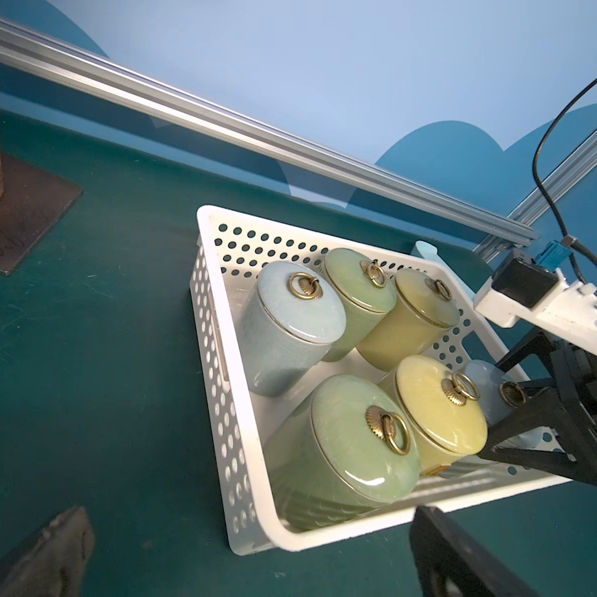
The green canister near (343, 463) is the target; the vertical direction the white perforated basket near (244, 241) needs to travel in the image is down.
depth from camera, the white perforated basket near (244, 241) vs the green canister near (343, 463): farther
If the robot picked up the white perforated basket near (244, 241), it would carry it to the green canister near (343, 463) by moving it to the right in the frame.
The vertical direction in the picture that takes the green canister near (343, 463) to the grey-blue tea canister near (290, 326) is up.
